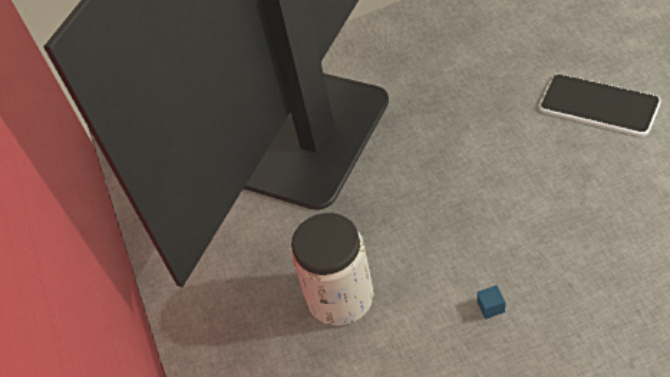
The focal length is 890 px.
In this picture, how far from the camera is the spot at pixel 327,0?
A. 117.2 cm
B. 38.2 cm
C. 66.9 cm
A. 117.2 cm
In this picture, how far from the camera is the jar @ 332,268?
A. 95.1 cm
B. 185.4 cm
A. 95.1 cm
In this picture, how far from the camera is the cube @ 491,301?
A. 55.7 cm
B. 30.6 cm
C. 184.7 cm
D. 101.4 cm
D. 101.4 cm
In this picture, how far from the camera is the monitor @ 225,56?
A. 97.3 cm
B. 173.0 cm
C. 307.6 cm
A. 97.3 cm
